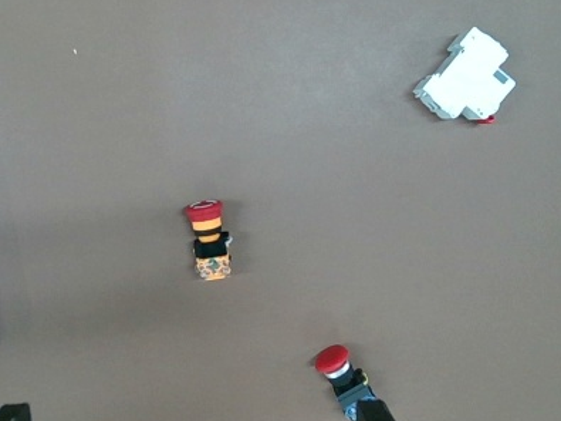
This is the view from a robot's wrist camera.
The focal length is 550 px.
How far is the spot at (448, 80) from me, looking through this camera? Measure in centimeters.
Roughly 53.1 cm

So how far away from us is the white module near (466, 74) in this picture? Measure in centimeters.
Roughly 53.1 cm

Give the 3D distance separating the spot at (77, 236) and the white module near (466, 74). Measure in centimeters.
Roughly 42.0 cm

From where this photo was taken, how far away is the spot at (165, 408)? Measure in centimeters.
Roughly 59.8 cm

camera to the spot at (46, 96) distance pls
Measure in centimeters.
Roughly 54.3 cm

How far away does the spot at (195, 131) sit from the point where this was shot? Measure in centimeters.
Roughly 55.7 cm

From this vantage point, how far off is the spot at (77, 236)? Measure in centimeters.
Roughly 56.5 cm

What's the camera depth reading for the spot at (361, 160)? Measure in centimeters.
Roughly 57.0 cm

